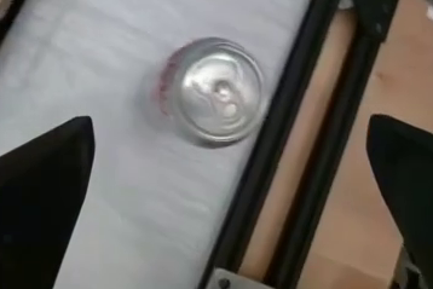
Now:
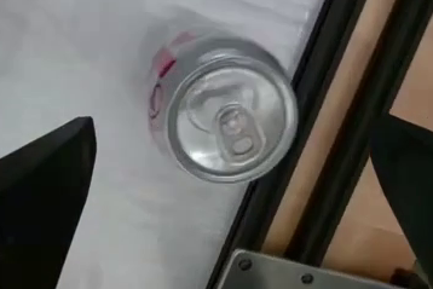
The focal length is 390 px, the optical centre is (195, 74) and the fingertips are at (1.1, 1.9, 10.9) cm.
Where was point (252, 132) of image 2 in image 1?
[236, 103]
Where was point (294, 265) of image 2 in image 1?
out of view
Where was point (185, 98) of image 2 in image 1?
[189, 70]
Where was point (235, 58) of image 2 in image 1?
[225, 48]
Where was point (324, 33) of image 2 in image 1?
[289, 78]
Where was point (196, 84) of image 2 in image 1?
[197, 62]
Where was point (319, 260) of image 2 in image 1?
out of view
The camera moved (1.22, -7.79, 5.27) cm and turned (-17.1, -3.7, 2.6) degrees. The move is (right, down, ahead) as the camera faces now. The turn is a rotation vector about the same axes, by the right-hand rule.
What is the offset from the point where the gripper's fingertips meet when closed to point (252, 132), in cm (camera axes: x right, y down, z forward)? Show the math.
Same point in image 1: (236, 103)
Lens distortion: small
With the camera's turn undone = (236, 103) rotated by (17.1, 3.7, -2.6) degrees = (262, -18)
Disparity in y = -18 - 132 = -150 px
Pixels from centre = -18 - 74 = -92 px
Depth = (focal length * move down - pixels from centre * move ahead) / disparity = (390 * (-7.79) - (-92) * 5.27) / (-150) = (-3038.1 - (-484.84)) / (-150) = -2553.26 / (-150) = 17.0 cm
Right of the camera = (x - centre x) * depth / focal length = (252 - 195) * 17.0 / 390 = 2.5 cm
Down from the camera = (y - centre y) * depth / focal length = (132 - 74) * 17.0 / 390 = 2.5 cm
Offset = (right, down, depth) - fingertips = (2.5, 2.5, 17.0) - (1.1, 1.9, 10.9) = (1.4, 0.6, 6.1) cm
Is that point where the fingertips would close? no
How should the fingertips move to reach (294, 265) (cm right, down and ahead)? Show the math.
Same point in image 1: out of view, so can't triangulate
Depth: about 31.3 cm
Right of the camera: about 8.0 cm
Down from the camera: about 15.5 cm
Offset = (right, down, depth) - fingertips = (8.0, 15.5, 31.3) - (1.1, 1.9, 10.9) = (6.9, 13.6, 20.4) cm
Is that point where the fingertips would close? no
